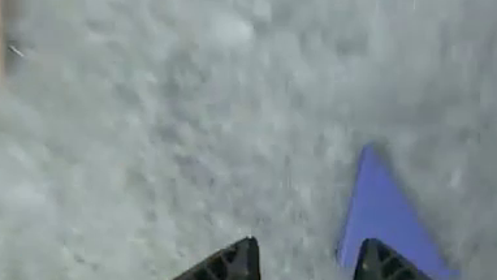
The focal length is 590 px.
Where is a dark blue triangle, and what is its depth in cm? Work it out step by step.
Location: (380, 211)
Edges: (338, 260), (415, 211)
Apparent span = sqrt((415 - 338)**2 + (260 - 211)**2) = 91 px
True span ~ 3.4 cm
Depth = focal length * true span / apparent span = 590 * 3.4 / 91 = 22.0 cm
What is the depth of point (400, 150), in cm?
22.6
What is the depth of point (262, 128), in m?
0.221
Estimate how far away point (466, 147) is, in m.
0.228
